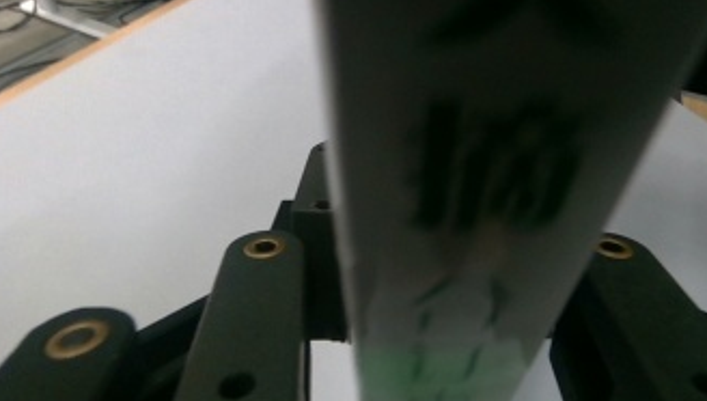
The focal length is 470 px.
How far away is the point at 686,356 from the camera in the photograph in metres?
0.052

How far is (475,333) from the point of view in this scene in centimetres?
6.5

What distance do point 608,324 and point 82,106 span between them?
40.3 centimetres

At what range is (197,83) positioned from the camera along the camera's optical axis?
15.28 inches

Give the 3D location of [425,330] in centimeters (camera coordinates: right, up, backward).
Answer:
(1.0, -1.8, -6.6)

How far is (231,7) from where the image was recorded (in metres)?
0.476

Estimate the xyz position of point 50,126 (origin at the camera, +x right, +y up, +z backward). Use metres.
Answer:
(-0.224, 0.055, -0.356)

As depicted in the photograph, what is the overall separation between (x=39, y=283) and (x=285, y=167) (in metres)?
0.151

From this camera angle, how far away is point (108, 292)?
0.847ft

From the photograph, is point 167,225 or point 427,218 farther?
point 167,225

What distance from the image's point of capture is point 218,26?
44.9cm

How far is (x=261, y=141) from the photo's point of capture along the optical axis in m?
0.337

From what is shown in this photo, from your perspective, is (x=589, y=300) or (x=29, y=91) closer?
(x=589, y=300)

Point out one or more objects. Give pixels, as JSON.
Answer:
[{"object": "book", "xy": [464, 141]}]

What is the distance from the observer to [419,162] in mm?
46

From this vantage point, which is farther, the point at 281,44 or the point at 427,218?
the point at 281,44

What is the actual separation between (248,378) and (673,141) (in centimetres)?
37.3

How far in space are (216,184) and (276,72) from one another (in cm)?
13.2
